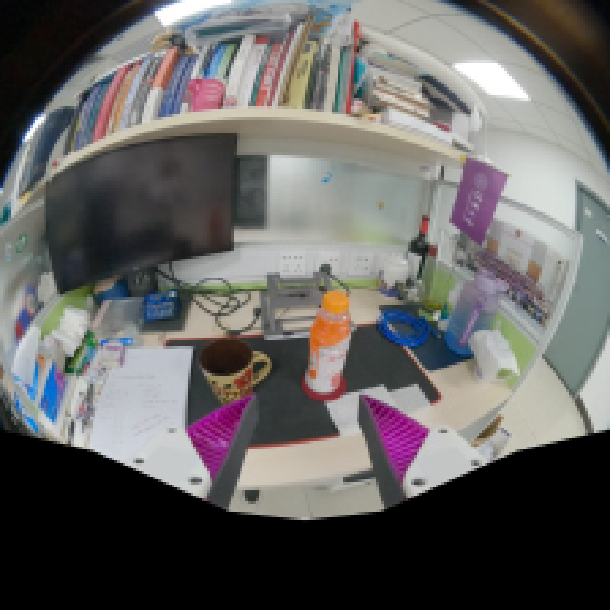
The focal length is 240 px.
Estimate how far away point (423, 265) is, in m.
0.73
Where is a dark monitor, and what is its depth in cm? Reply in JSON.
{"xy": [140, 205], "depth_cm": 41.8}
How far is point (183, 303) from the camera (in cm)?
63.3
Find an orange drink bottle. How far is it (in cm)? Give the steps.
Pixel: (330, 330)
Endpoints: (310, 343), (346, 347)
Size in the image = √((346 − 310)² + (347 − 343)²) = 36 px
Physical size ≈ 5.4 cm
Depth = focal length × physical size ÷ size in the image = 240 × 5.4 ÷ 36 = 36.0 cm
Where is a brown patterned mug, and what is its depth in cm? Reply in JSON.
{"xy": [227, 366], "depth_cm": 40.5}
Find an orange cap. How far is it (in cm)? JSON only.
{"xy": [333, 300], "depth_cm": 33.1}
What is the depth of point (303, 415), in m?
0.38
